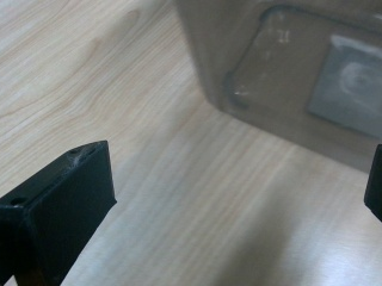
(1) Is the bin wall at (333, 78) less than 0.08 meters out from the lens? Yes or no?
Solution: No.
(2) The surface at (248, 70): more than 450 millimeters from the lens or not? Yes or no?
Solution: No.
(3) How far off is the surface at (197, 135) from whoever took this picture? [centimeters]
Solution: 16.7 centimeters.
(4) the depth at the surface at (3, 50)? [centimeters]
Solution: 21.9 centimeters.
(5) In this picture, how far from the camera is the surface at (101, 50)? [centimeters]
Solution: 20.7 centimeters.
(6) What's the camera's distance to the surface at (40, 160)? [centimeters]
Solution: 17.3 centimeters.
